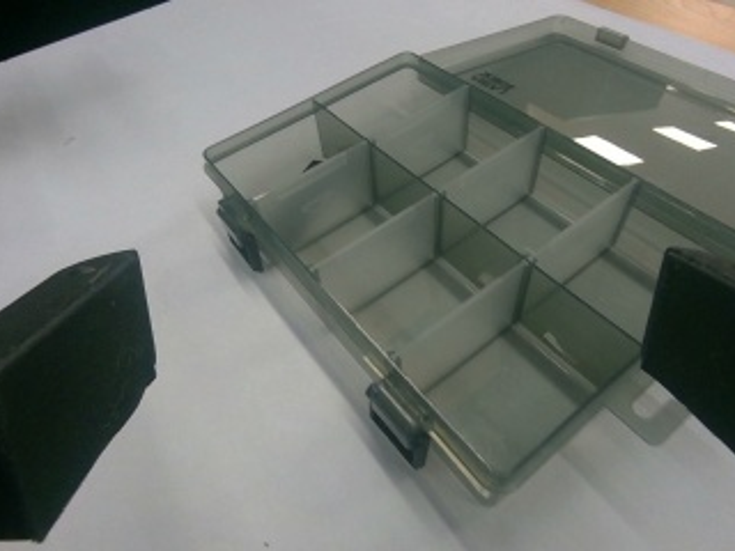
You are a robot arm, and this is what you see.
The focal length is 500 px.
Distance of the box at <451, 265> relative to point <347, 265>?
It's about 58 millimetres.
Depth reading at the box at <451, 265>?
Around 232 millimetres.
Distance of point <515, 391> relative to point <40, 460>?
Best guess: 166 millimetres.
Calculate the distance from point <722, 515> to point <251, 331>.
185 millimetres or so.
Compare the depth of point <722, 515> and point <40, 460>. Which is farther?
Point <722, 515> is farther.
